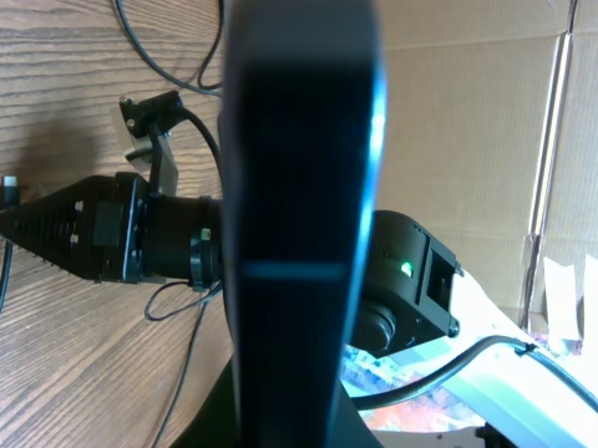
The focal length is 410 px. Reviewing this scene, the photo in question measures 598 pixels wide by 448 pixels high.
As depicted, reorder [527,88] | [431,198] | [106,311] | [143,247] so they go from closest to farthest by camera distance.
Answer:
[143,247] → [106,311] → [527,88] → [431,198]

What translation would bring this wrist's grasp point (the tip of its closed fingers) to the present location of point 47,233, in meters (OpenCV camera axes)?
(-0.153, -0.028, 0.152)

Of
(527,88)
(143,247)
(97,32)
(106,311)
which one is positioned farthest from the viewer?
(527,88)

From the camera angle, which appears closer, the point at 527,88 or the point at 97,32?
the point at 97,32

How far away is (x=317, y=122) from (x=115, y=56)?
0.38 m

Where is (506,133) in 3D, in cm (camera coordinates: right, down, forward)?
(41.2, -18.1, 83.9)

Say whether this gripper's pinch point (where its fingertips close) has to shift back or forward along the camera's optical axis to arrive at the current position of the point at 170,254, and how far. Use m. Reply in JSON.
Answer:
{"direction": "forward", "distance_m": 0.154}

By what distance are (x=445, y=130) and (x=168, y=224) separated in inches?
29.93

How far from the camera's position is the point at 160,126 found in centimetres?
27.7

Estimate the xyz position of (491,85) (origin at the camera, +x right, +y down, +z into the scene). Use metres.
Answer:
(0.377, -0.274, 0.826)

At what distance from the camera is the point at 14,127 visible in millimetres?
268

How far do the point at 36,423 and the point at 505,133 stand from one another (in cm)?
88.6

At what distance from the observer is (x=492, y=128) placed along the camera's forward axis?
0.84 m

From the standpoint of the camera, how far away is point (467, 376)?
0.879 feet

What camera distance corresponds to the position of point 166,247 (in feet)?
0.81

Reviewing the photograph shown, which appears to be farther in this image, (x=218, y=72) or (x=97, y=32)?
(x=218, y=72)

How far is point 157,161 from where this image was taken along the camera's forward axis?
27.4 centimetres

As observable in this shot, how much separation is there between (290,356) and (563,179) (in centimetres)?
93.8

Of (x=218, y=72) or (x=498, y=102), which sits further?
(x=498, y=102)

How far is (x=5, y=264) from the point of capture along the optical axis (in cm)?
26.8

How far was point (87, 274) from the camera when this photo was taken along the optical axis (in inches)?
9.36

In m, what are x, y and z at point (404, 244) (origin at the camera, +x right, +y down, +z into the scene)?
(0.065, 0.013, 0.259)

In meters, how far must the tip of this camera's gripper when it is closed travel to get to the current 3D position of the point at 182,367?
0.43

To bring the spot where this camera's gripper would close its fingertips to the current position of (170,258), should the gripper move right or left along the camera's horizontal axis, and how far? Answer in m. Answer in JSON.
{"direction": "left", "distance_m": 0.073}

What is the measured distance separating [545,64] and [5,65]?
0.87 metres

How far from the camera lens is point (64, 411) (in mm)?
325

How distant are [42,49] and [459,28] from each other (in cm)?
77.7
